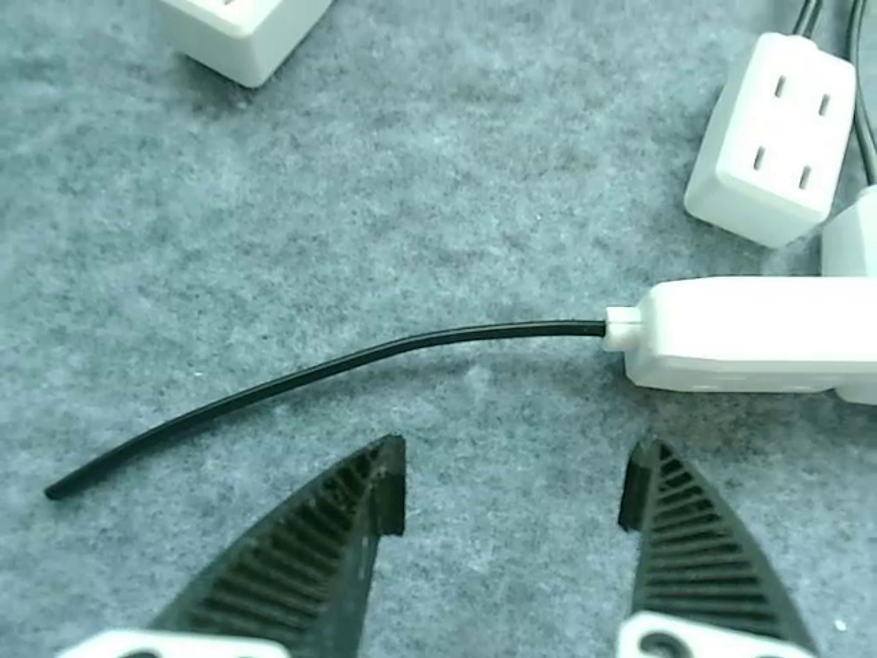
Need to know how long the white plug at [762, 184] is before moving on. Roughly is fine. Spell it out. five centimetres
